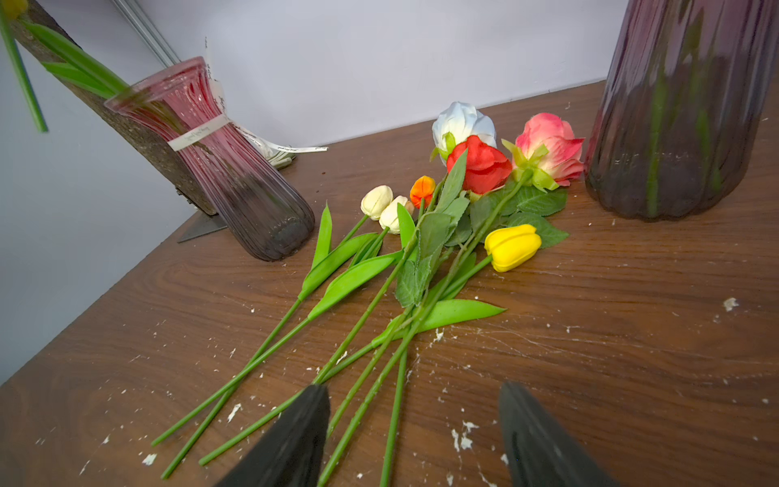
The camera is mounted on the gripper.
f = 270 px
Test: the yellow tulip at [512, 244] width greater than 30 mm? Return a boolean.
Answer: True
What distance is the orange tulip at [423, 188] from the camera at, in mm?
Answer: 327 mm
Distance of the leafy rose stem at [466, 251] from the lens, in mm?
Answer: 249 mm
